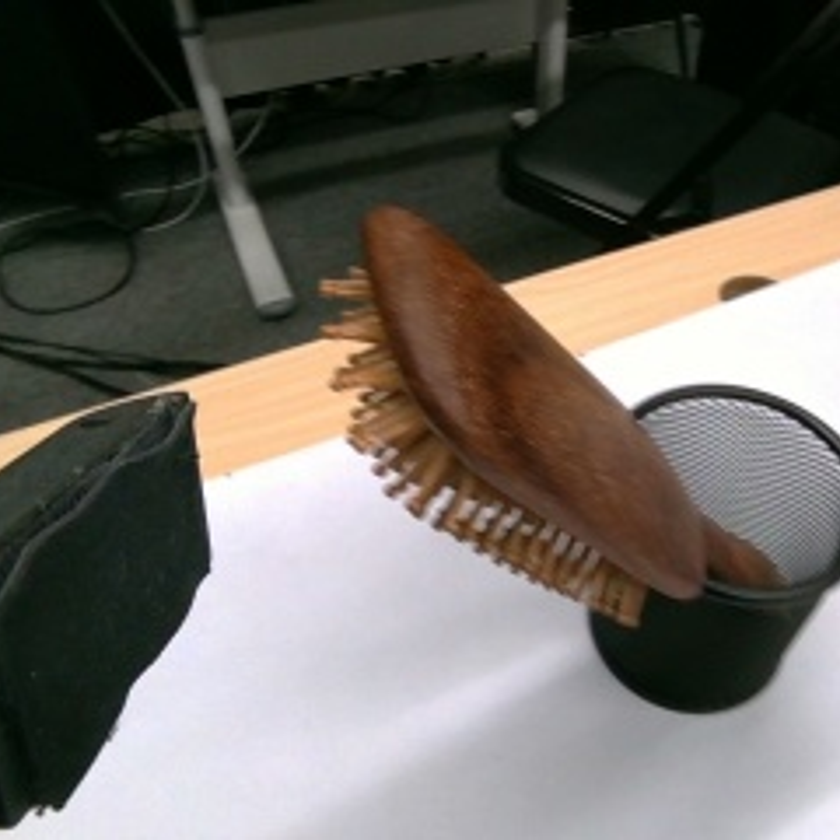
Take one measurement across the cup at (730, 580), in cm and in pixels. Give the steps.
True size ≈ 12.4 cm
Opposite edges: (703, 712), (769, 396)
Size in the image = √((769 - 703)² + (712 - 396)²) = 323 px
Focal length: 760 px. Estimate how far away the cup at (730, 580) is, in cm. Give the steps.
Depth = focal length · true size / size in the image = 760 · 12.4 / 323 = 29.2 cm
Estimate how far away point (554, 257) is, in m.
1.528
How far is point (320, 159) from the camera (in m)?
1.753
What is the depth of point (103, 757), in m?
0.280
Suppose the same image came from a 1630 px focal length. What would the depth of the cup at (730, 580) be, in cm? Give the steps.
Depth = focal length · true size / size in the image = 1630 · 12.4 / 323 = 62.6 cm
